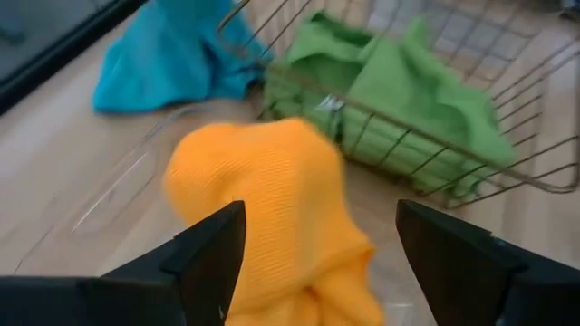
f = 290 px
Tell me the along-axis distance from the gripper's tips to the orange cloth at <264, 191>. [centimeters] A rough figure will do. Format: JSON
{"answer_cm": 6}
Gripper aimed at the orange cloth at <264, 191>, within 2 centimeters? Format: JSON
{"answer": false}
